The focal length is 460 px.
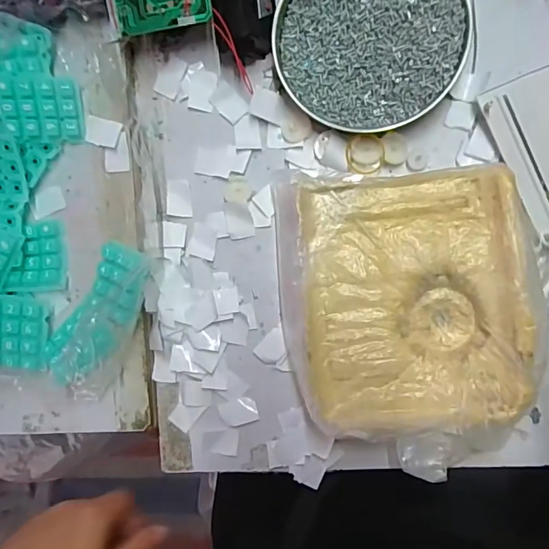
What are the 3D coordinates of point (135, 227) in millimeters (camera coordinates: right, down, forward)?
(-110, -36, 371)

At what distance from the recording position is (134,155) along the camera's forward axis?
0.376 metres

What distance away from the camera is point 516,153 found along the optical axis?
12.91 inches

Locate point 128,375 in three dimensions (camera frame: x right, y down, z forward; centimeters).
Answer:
(-11.6, 8.1, 36.3)

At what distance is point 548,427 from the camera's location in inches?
12.75

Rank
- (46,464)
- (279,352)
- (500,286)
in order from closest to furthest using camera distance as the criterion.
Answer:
(500,286) < (279,352) < (46,464)

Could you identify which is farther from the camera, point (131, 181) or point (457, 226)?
point (131, 181)

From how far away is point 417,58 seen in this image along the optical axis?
0.334 meters

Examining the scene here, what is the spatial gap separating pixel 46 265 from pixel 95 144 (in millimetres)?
104

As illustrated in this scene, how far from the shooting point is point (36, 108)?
366mm

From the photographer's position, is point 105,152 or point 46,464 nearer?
point 105,152

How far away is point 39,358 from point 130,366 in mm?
72

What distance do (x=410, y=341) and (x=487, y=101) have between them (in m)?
0.178

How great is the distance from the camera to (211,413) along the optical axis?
36.3cm

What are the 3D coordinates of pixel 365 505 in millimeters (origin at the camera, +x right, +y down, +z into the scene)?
(72, 180, 342)

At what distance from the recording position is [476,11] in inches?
13.62

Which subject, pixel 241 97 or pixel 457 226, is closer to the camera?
pixel 457 226

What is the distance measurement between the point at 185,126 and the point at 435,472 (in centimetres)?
31.9

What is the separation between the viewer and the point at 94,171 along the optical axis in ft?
1.237

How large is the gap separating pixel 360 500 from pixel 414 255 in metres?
0.194

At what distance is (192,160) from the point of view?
14.76 inches

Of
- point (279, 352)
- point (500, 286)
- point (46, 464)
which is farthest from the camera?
point (46, 464)

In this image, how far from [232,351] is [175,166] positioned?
0.512 feet
